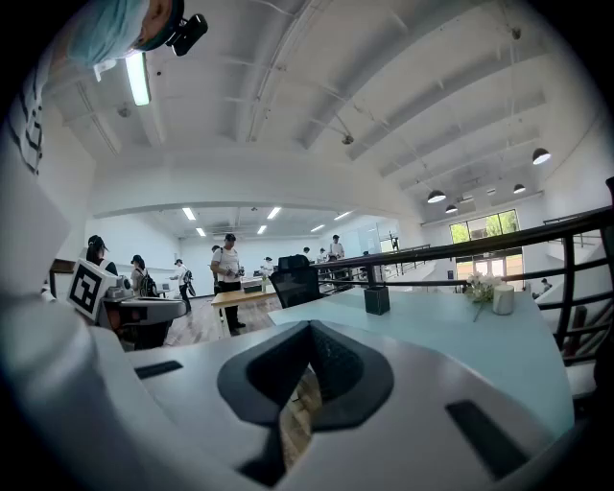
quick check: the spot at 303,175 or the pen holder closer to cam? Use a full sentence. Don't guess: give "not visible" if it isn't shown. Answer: The nearer to the camera, of the spot at 303,175 and the pen holder, is the pen holder.
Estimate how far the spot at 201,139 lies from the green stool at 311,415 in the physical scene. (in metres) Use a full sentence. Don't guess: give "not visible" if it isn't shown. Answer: not visible
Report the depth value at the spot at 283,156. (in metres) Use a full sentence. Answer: Looking through the camera, the spot at 283,156 is about 2.95 m away.
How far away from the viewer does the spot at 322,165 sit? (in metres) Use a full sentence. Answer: Seen from the camera, the spot at 322,165 lies at a depth of 3.44 m.
